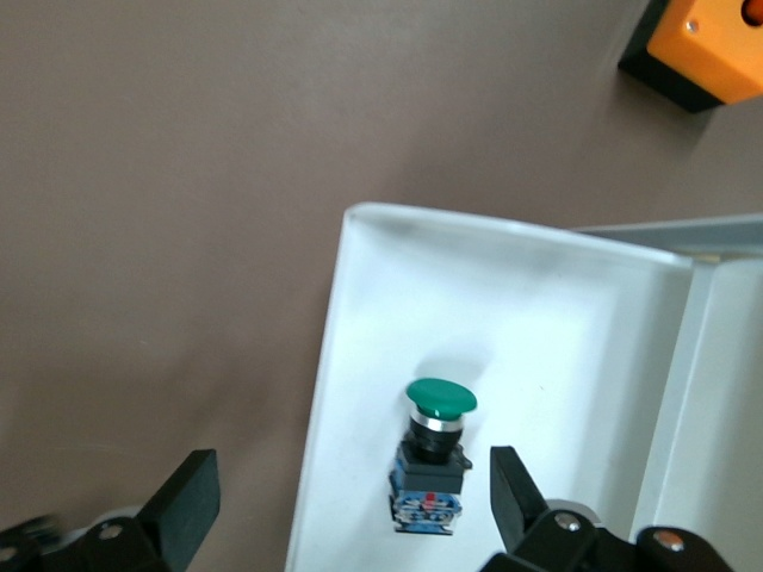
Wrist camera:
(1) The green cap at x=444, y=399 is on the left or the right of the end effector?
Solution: right
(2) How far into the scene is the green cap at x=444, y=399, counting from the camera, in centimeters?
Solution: 24.4
